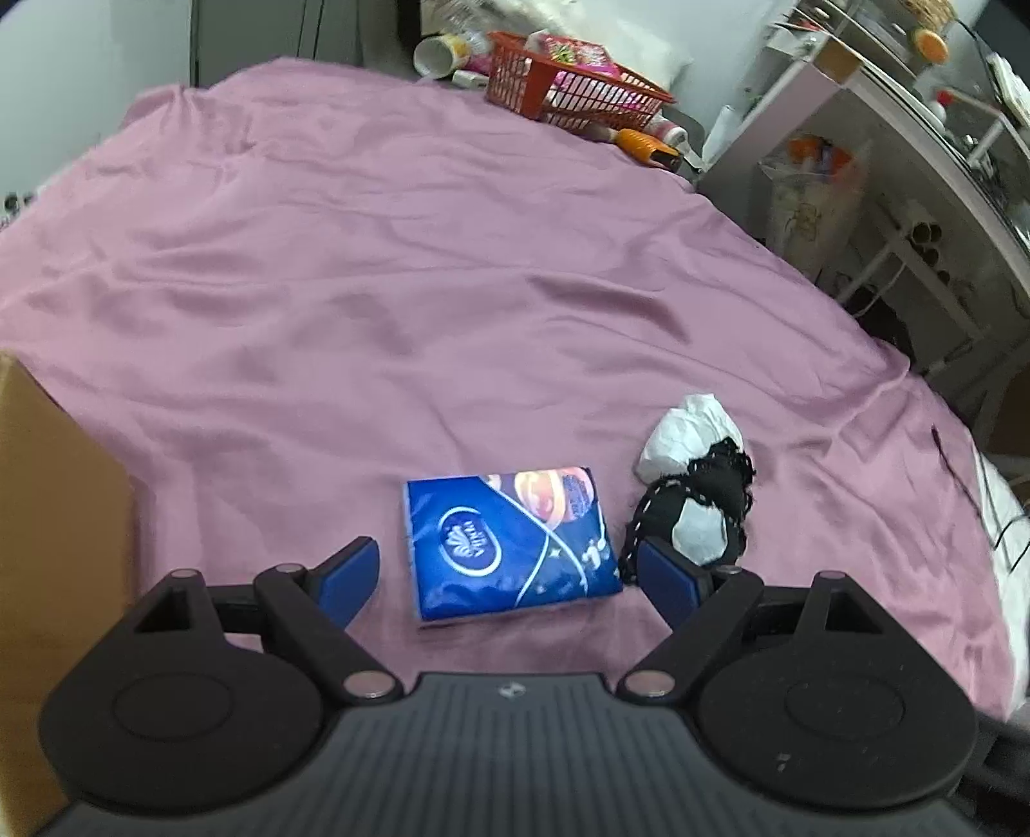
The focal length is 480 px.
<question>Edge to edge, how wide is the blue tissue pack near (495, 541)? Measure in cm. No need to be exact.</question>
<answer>I'd put it at 7 cm.</answer>
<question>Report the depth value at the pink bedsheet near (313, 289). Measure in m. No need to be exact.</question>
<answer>Roughly 0.22 m from the viewpoint.</answer>
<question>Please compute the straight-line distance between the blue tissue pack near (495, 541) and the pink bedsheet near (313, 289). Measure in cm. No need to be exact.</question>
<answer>approx 15 cm</answer>
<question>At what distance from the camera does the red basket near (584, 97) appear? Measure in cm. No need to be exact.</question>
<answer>41 cm from the camera.</answer>
